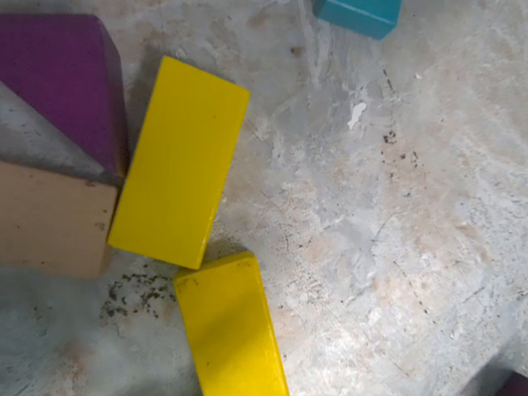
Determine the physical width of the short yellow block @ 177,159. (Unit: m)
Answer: 0.030 metres
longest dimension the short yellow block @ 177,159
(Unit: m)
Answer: 0.060 metres
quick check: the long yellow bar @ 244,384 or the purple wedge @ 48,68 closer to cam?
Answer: the purple wedge
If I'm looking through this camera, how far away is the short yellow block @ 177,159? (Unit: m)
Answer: 0.130 metres
